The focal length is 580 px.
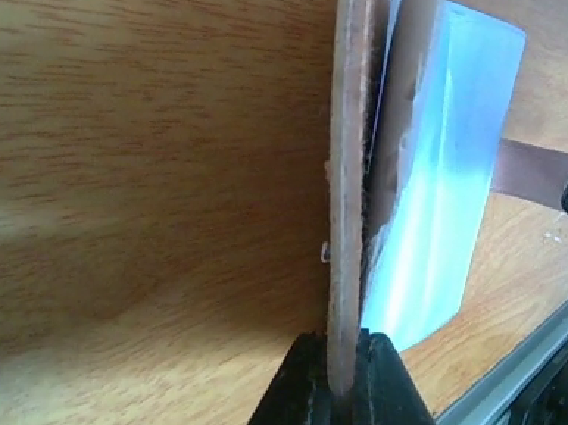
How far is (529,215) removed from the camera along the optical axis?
0.289 m

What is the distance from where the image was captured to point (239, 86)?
0.360ft

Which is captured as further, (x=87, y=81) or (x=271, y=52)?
(x=271, y=52)

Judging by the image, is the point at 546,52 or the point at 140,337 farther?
the point at 546,52

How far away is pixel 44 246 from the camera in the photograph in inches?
3.60

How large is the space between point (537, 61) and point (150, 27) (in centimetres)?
19.0

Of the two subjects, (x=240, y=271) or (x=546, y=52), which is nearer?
(x=240, y=271)

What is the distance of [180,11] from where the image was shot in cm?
9.4

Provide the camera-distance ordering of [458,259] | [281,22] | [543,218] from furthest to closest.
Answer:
[543,218] > [458,259] > [281,22]

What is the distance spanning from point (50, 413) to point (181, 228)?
37 mm

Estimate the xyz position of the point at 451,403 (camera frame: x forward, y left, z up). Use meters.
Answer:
(0.283, -0.082, -0.093)

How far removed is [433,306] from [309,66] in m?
0.086

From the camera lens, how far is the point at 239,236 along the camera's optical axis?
0.408ft

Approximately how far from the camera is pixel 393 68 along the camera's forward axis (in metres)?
0.104

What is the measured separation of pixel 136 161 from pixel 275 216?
41mm

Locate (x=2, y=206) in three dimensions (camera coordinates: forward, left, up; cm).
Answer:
(8.4, 3.9, 0.1)

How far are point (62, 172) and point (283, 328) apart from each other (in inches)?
2.99

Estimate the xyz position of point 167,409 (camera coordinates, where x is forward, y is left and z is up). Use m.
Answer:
(0.125, 0.024, -0.040)

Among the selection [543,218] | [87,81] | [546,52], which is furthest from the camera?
[543,218]

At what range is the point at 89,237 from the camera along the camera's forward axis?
0.097 m

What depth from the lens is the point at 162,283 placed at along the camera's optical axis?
112 millimetres

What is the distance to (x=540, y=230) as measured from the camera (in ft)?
1.037
